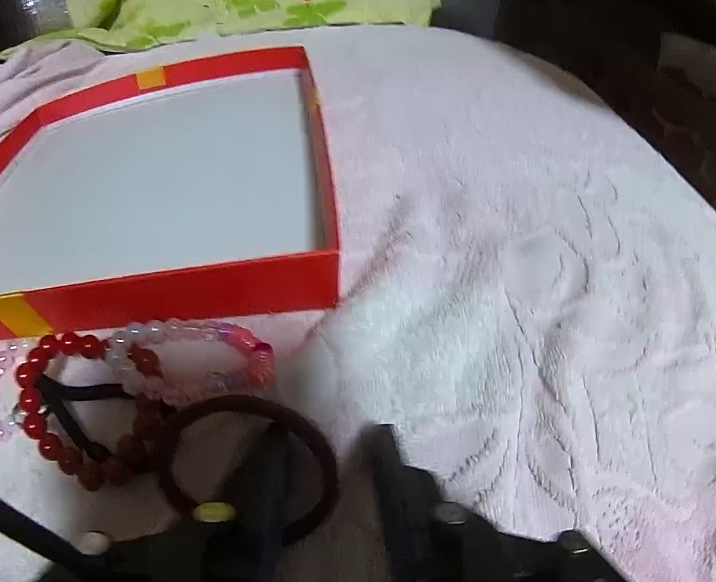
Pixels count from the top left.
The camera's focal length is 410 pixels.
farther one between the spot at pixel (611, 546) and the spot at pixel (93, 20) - the spot at pixel (93, 20)
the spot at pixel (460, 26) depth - 85.3 centimetres
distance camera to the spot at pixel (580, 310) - 16.6 centimetres
